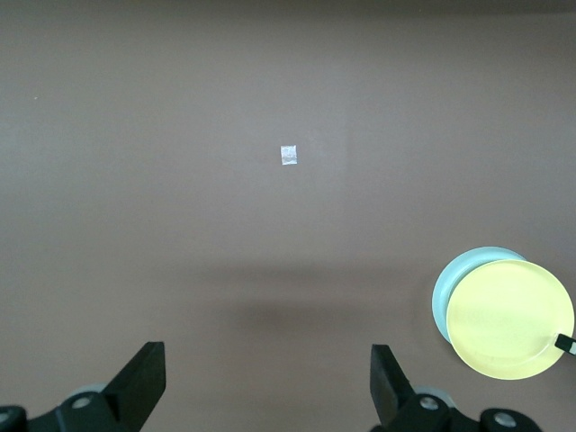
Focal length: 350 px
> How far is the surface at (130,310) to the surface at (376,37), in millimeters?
590 mm.
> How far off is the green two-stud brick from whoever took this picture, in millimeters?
Not in frame.
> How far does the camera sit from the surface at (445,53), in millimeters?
529 mm.
